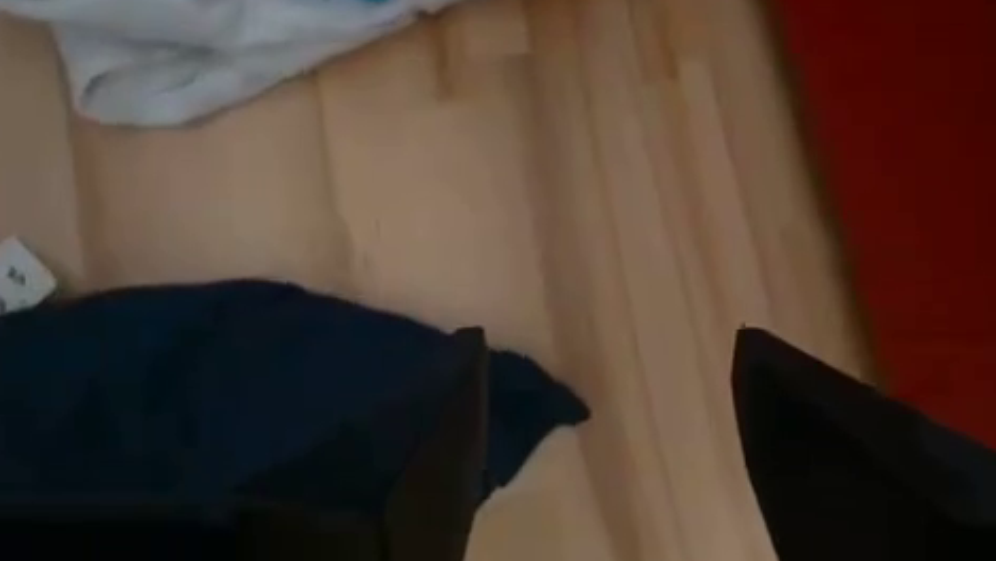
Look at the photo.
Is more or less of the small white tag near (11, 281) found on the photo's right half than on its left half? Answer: less
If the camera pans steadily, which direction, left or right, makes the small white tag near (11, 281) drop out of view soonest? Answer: right
